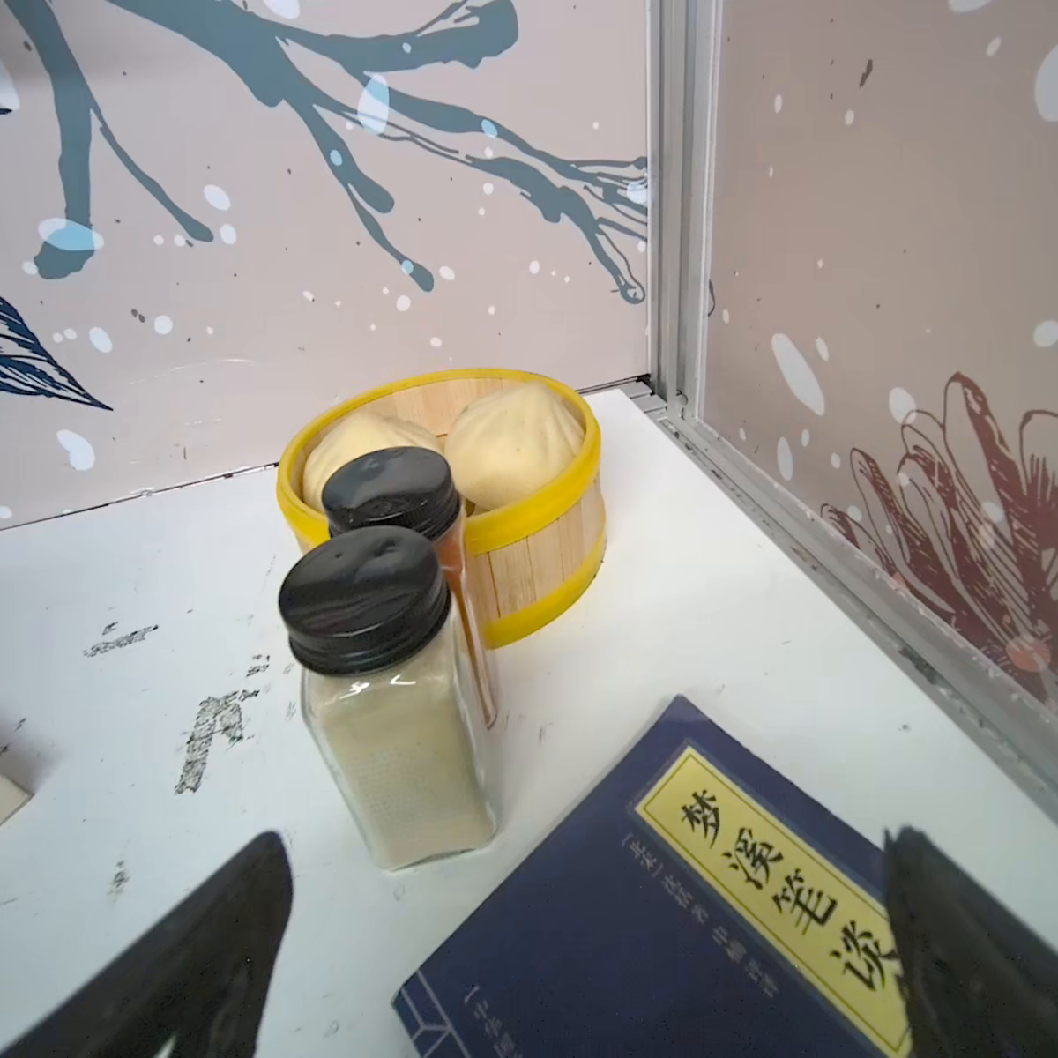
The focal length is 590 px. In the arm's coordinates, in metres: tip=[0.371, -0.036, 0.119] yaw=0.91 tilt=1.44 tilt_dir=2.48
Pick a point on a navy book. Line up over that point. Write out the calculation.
Navy book: pixel (689, 927)
Spot straight below the gripper: below the picture
Offset right in the picture ~ 0.027 m
Offset up in the picture ~ 0.034 m
Picture right, in the arm's axes = (cos(yaw), sin(yaw)) = (cos(0.91), sin(0.91)) = (0.614, 0.790)
Picture up, in the arm's axes = (-sin(yaw), cos(yaw)) = (-0.790, 0.614)
Move = offset right * picture right + offset up * picture up = 0.027 * (0.614, 0.790) + 0.034 * (-0.790, 0.614) = (-0.010, 0.042) m
Target = tip + move = (0.371, -0.036) + (-0.010, 0.042) = (0.361, 0.006) m
Length of the move = sqrt((-0.010)**2 + 0.042**2) = 0.043 m
Already lined up (within 0.02 m)? 0.043 >= 0.02, so no
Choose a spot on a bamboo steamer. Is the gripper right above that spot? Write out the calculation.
Bamboo steamer: pixel (536, 541)
Spot straight below the gripper: below the picture
Offset right in the picture ~ -0.026 m
Offset up in the picture ~ 0.164 m
Picture right, in the arm's axes = (cos(yaw), sin(yaw)) = (cos(0.91), sin(0.91)) = (0.614, 0.790)
Picture up, in the arm's axes = (-sin(yaw), cos(yaw)) = (-0.790, 0.614)
Move = offset right * picture right + offset up * picture up = -0.026 * (0.614, 0.790) + 0.164 * (-0.790, 0.614) = (-0.146, 0.080) m
Target = tip + move = (0.371, -0.036) + (-0.146, 0.080) = (0.225, 0.044) m
Length of the move = sqrt((-0.146)**2 + 0.080**2) = 0.166 m
Lined up (within 0.02 m)? 0.166 >= 0.02, so no
